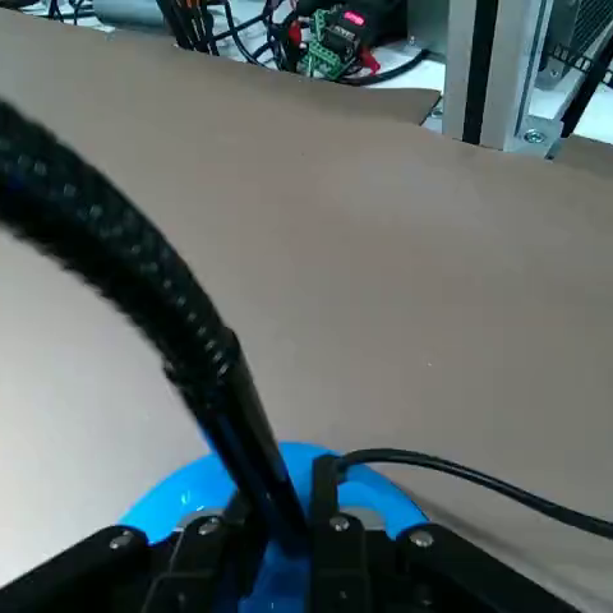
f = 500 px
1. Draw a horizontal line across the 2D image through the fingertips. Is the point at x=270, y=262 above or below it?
above
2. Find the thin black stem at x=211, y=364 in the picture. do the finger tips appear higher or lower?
lower
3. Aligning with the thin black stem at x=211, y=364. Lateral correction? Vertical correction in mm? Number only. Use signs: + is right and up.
[-6, 57]
